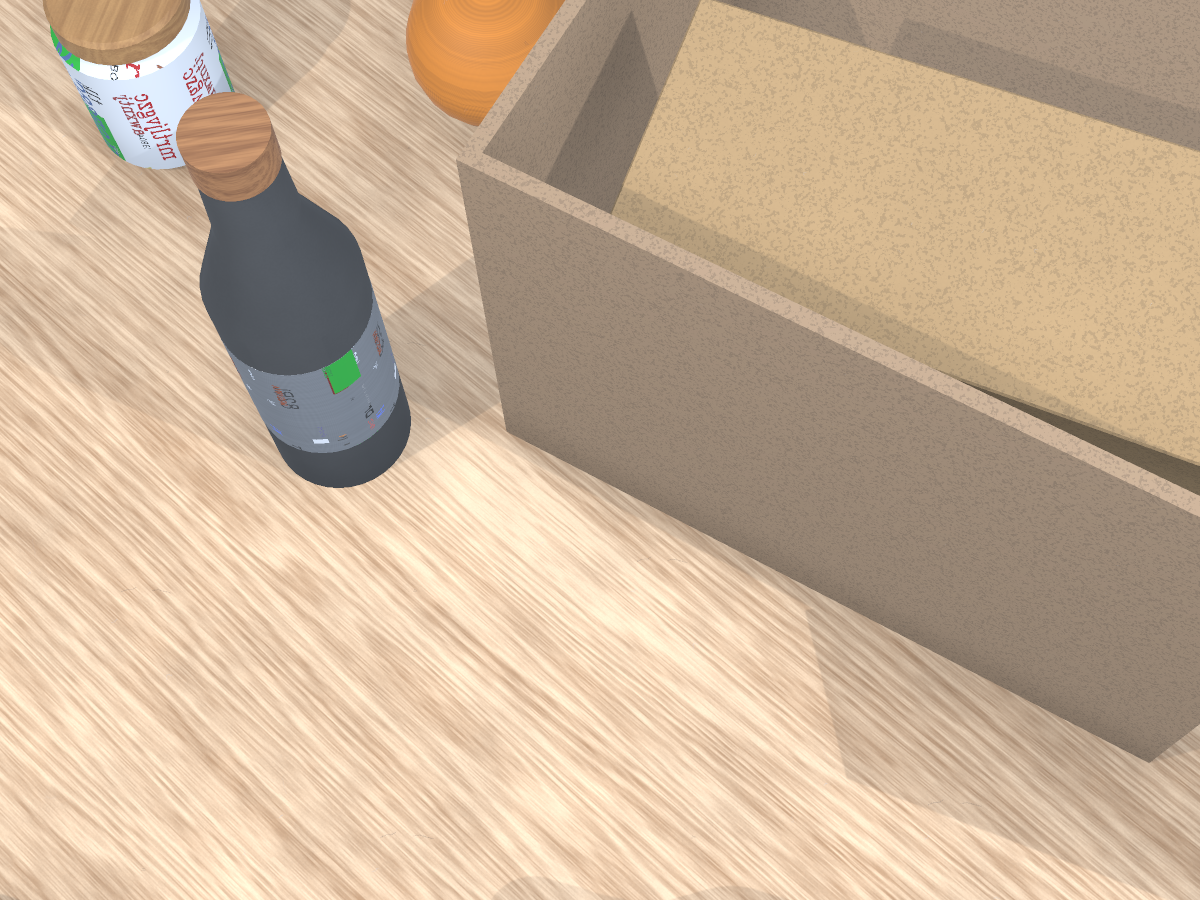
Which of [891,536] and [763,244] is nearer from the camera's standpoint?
[763,244]

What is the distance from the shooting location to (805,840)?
0.672 metres

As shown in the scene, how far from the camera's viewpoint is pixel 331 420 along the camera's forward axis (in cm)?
66.9

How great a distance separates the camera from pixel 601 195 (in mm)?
683

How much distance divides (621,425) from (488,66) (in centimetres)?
18.6

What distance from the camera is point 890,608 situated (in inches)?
26.87

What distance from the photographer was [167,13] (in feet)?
2.341

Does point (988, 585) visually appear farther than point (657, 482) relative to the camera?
No

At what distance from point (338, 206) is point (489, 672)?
0.772 feet

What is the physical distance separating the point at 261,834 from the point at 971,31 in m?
0.425

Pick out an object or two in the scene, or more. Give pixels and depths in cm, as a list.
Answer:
- bottle (292, 301): 59.2 cm

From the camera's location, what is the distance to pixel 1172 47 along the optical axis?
0.617 m

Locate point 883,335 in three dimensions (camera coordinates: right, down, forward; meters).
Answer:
(0.091, -0.037, 0.542)

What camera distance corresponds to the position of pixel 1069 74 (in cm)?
65.8

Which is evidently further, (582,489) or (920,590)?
(582,489)

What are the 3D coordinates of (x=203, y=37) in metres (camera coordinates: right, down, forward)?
(-0.174, -0.181, 0.744)

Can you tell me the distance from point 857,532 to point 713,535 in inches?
3.89

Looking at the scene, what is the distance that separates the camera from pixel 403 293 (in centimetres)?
76.9
